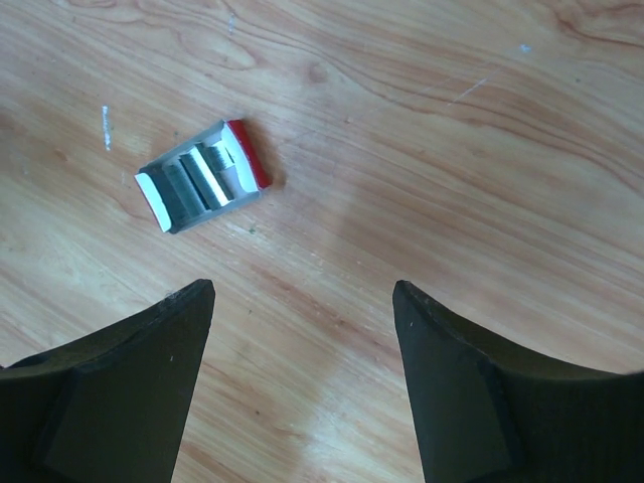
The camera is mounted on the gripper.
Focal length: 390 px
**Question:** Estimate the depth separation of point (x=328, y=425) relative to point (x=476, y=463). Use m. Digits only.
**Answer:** 0.175

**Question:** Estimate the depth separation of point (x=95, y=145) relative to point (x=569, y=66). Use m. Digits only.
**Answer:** 0.097

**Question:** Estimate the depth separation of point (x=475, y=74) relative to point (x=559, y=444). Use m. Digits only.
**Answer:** 0.098

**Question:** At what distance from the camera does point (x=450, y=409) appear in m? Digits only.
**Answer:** 0.088

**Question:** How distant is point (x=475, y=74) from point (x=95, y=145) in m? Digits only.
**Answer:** 0.216

